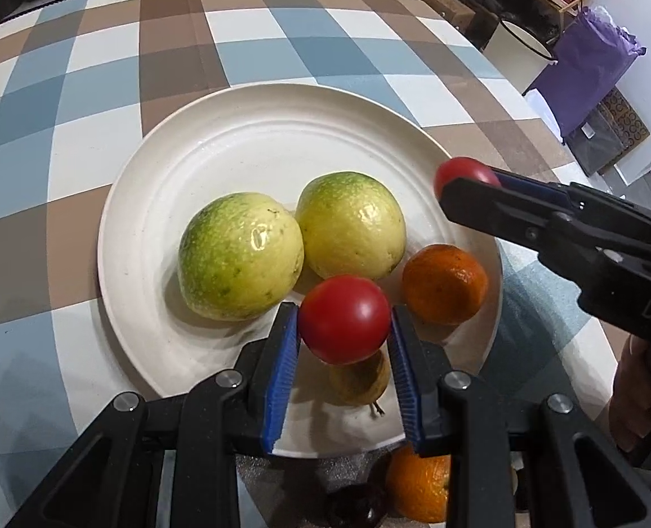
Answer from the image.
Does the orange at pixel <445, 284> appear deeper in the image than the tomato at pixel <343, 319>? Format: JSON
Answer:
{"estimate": true}
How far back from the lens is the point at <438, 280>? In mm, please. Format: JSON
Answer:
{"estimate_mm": 147}
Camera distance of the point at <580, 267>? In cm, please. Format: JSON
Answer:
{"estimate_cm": 8.9}
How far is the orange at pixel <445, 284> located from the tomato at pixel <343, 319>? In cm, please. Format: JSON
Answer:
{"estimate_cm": 6.2}
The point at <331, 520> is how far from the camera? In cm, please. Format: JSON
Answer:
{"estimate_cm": 11.0}
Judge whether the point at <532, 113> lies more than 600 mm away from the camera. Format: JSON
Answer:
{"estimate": false}
